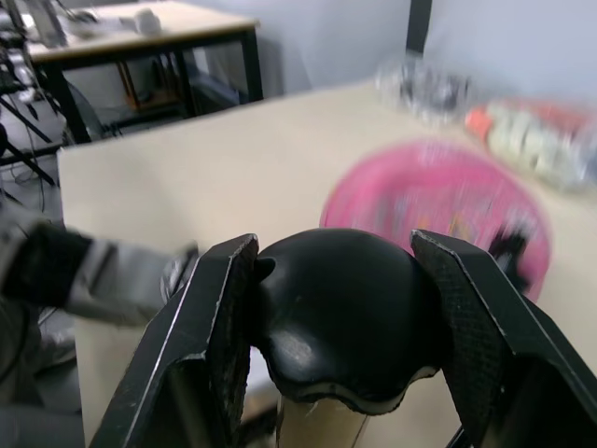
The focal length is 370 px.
(1) What's the distance from my viewpoint to the surface at <91, 299>?
Solution: Around 26.7 centimeters.
(2) How far away does the surface at <576, 183> sit from the point where this was shot?
Solution: Around 47.4 centimeters.
(3) Can you tell how far the surface at <306, 298> is from the camera?
Solution: Around 7.4 centimeters.
